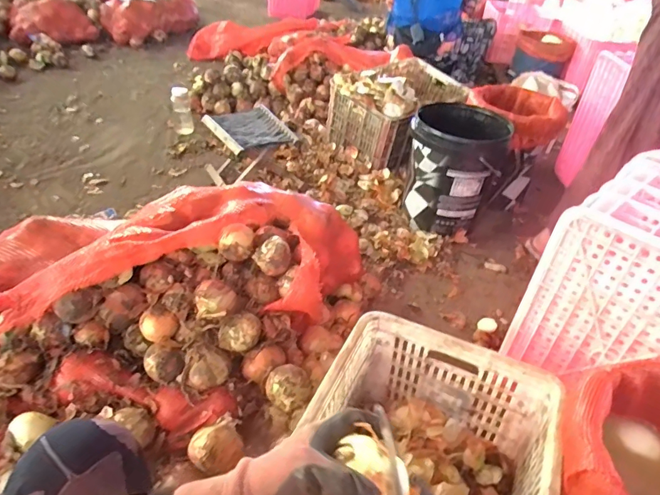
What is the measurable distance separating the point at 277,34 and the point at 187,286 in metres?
2.06

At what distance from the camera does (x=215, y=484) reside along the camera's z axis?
0.36 metres

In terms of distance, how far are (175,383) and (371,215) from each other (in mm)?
936

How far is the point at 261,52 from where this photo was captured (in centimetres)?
241.4

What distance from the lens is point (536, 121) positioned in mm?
1391

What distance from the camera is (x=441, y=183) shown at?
133.4 cm

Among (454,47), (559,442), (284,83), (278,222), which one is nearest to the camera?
(559,442)

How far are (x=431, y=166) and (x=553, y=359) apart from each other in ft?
2.18

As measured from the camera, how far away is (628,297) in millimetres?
718

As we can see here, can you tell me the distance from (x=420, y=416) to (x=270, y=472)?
0.57 meters

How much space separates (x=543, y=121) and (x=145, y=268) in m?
1.24

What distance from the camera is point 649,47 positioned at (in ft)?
3.29

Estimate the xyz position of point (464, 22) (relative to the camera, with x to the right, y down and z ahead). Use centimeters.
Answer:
(67.3, -112.1, 218.6)

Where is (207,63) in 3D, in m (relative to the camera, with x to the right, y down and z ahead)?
(-0.668, -1.006, 2.395)

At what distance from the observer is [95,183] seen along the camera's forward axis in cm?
148.9

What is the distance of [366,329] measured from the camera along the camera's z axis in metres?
0.82

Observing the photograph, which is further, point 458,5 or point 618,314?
point 458,5

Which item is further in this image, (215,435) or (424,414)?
(424,414)

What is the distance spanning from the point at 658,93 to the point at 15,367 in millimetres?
1447

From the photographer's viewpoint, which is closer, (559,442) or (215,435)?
(559,442)

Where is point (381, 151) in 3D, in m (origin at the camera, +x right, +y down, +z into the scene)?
(0.192, -0.356, 1.634)

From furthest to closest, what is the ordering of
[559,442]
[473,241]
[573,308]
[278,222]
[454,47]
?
[454,47] → [473,241] → [278,222] → [573,308] → [559,442]

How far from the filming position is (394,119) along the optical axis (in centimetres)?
155.0
